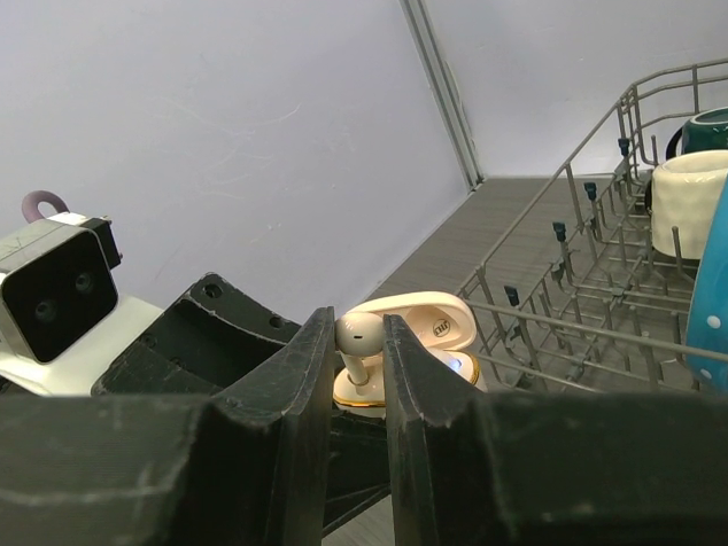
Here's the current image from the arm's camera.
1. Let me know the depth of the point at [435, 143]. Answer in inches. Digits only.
34.1
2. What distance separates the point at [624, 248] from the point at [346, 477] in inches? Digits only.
19.3
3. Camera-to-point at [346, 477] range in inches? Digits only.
6.1
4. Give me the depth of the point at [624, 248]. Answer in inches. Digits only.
20.6
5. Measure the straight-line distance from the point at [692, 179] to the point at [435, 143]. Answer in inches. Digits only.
20.2
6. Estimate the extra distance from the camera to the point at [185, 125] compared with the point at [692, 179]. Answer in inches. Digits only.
7.0
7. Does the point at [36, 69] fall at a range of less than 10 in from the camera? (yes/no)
no
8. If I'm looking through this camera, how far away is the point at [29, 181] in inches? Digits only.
19.6
